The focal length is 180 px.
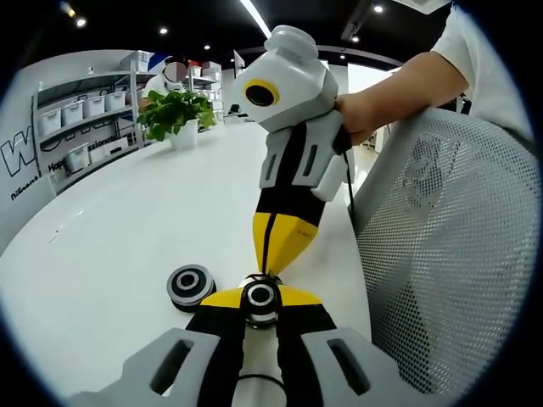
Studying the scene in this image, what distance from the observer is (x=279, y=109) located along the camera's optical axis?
128 millimetres

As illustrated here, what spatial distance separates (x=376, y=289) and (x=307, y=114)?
0.180 metres

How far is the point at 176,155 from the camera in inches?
24.23

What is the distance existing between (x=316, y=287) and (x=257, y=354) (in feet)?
0.256

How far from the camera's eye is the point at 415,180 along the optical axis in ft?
0.506

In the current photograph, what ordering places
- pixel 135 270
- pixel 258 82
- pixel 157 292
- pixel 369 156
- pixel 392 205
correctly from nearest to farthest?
1. pixel 258 82
2. pixel 157 292
3. pixel 135 270
4. pixel 392 205
5. pixel 369 156

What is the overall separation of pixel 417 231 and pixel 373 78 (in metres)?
6.462

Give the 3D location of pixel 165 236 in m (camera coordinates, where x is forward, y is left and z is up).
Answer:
(0.208, 0.135, -0.039)

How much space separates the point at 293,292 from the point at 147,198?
0.338 m

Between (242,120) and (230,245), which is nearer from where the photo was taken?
(230,245)

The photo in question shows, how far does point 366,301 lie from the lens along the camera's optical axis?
12.4cm

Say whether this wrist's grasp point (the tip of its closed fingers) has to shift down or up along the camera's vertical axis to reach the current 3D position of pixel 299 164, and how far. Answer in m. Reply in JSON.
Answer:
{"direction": "up", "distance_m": 0.090}

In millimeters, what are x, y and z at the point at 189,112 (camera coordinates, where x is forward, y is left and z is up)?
(625, 328, 396)

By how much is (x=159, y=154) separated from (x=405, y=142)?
855 millimetres

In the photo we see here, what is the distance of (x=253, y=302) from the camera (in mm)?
115

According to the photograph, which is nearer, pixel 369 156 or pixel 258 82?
pixel 258 82

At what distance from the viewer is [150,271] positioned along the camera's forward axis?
0.155 metres

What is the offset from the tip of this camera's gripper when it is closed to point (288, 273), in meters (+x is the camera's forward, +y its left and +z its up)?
(0.045, -0.016, -0.004)

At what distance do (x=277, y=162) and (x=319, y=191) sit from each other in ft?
0.161

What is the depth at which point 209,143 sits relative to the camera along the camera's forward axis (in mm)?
750

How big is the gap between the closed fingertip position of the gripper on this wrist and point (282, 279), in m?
0.042

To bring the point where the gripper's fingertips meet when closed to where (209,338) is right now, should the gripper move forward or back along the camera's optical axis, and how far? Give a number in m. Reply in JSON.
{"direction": "back", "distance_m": 0.064}

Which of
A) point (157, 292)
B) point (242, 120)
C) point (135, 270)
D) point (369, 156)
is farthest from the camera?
point (369, 156)

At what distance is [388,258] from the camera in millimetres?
159

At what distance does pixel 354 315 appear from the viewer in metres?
0.115

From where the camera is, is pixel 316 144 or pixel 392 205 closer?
pixel 316 144

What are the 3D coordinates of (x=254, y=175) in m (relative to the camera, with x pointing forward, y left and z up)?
(0.379, 0.028, 0.068)
